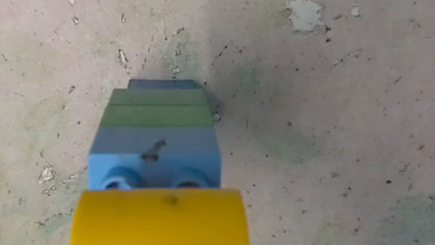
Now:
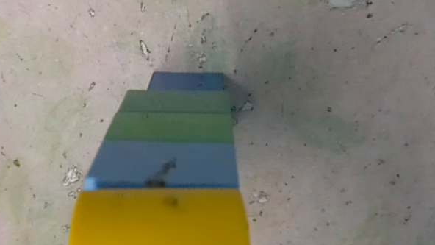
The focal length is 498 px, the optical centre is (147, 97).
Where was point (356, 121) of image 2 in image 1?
[313, 136]
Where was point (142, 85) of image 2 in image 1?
[119, 91]
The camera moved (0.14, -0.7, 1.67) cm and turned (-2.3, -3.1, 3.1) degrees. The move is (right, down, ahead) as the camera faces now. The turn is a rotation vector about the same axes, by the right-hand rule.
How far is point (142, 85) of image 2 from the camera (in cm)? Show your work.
Match in image 1: (119, 91)
Lens distortion: small
With the camera's turn undone = (119, 91) rotated by (2.3, 3.1, -3.1) degrees = (145, 72)
Disparity in y = 72 − 85 = -13 px
Pixels from centre = 72 − 97 = -25 px
Depth = (focal length × move down − pixels from centre × move ahead) ÷ disparity = (498 × (-0.7) − (-25) × 1.67) ÷ (-13) = (-348.6 − (-41.75)) ÷ (-13) = -306.85 ÷ (-13) = 23.6 cm
